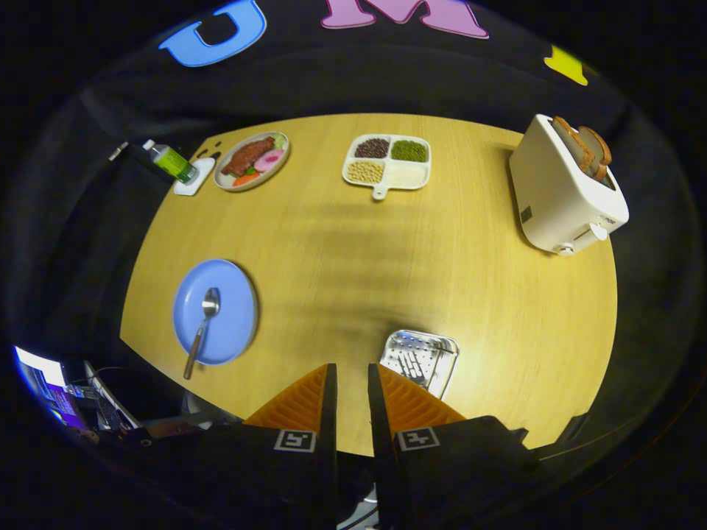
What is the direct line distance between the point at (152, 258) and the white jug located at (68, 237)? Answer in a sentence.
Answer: I don't see any white jug in this image.
Locate the blue plate and estimate the distance from the camera (meters).
Answer: (233, 294), 0.376m
From where this photo was taken, how far away is the point at (261, 443)? Tell me briefly.
Answer: Roughly 0.054m from the viewpoint.
At which pixel can you see a spoon, and how far away, in meters?
Answer: (202, 329), 0.358m
